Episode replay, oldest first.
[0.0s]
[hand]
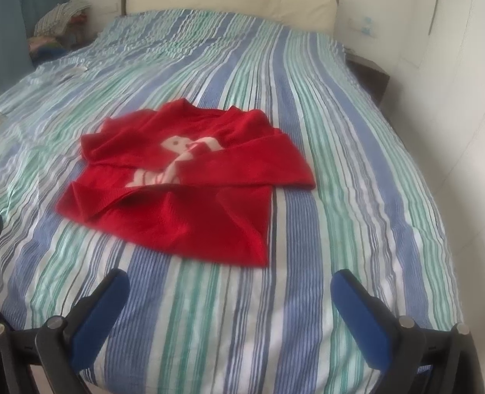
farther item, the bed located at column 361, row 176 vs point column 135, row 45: Point column 135, row 45
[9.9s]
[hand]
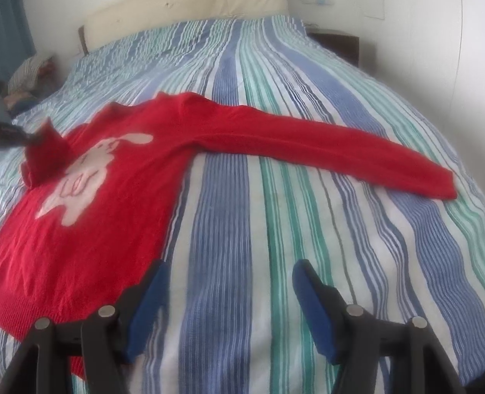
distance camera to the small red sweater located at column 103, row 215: 0.23 m
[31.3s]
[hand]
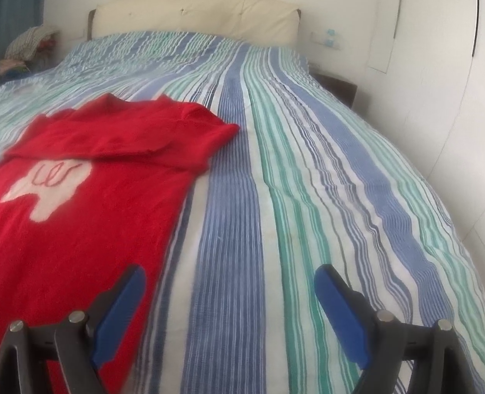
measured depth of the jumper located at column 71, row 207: 0.19 m
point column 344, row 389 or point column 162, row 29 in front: Point column 344, row 389
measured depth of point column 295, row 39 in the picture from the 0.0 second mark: 1.18 m
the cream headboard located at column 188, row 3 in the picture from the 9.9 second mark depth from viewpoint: 1.19 m
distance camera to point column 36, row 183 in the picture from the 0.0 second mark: 0.33 m
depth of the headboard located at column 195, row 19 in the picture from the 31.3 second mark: 1.27 m
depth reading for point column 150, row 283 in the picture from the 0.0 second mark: 0.26 m
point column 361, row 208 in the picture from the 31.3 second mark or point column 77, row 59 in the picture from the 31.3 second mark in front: Point column 361, row 208 in the picture from the 31.3 second mark
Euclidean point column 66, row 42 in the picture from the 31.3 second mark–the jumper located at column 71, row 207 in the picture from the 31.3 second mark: 2.40 m
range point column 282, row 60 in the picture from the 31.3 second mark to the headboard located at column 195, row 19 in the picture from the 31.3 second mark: 0.71 m
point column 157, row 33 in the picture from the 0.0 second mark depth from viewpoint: 1.18 m
